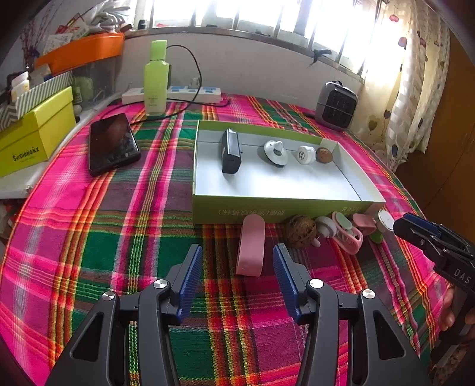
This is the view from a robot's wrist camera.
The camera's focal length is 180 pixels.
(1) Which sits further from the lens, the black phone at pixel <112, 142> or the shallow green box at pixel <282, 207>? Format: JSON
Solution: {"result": "black phone"}
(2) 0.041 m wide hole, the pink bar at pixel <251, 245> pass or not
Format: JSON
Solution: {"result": true}
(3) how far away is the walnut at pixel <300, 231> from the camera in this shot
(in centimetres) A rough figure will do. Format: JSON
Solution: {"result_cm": 15}
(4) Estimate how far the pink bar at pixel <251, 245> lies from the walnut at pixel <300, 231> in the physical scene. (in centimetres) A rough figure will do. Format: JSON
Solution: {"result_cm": 5}
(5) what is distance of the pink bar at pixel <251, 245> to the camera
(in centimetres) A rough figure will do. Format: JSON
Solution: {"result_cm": 13}
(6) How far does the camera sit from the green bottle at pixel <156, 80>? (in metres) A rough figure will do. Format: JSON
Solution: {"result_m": 0.26}
